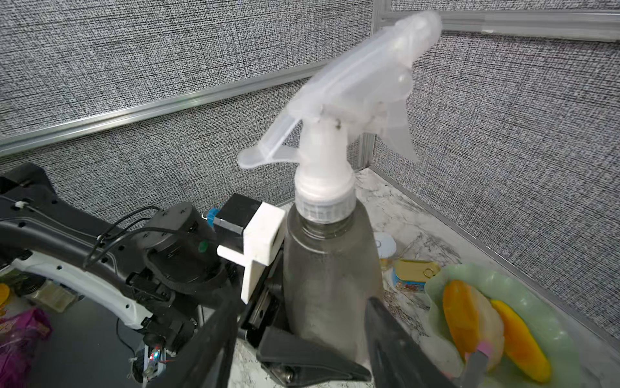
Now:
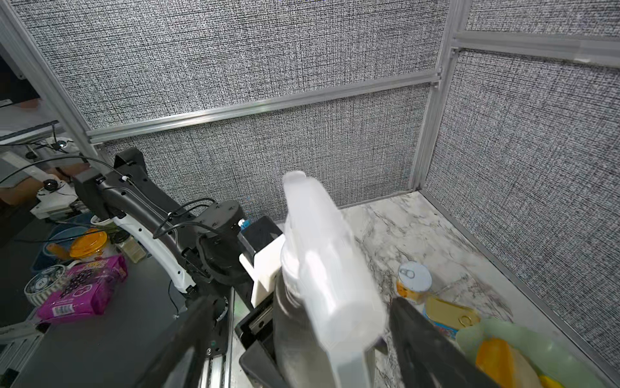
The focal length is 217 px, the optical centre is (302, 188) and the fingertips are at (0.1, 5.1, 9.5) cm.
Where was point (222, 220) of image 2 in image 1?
[174, 226]
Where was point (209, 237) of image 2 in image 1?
[160, 250]
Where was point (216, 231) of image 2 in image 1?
[174, 235]
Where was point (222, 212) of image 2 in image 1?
[172, 218]
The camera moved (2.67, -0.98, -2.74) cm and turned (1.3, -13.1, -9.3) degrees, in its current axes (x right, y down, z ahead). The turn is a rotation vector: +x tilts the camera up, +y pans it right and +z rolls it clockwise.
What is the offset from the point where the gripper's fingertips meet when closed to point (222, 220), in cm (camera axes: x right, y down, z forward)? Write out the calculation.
Match in image 1: (174, 226)
Lens distortion: small
Corrected for the turn = (174, 226) rotated by (-1.3, 13.1, 9.3) degrees = (229, 212)
Parallax in y = 212 − 220 = -8 px, too small to triangulate
Depth ≈ 25.1 cm
Right of the camera ≈ -9.3 cm
Down from the camera ≈ 3.4 cm
From the fingertips = (right, down, depth) − fingertips = (-9.3, 3.4, 25.1) − (0.1, 5.1, 9.5) = (-9.4, -1.7, 15.6) cm
Would closing now pinch that exact spot? no
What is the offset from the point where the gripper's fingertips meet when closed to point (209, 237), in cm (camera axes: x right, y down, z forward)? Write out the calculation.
Match in image 1: (160, 250)
Lens distortion: small, but non-square pixels can throw off triangulation
Depth ≈ 25.5 cm
Right of the camera ≈ -10.9 cm
Down from the camera ≈ 5.3 cm
From the fingertips = (right, down, depth) − fingertips = (-10.9, 5.3, 25.5) − (0.1, 5.1, 9.5) = (-11.0, 0.2, 16.0) cm
Would closing now pinch that exact spot? no
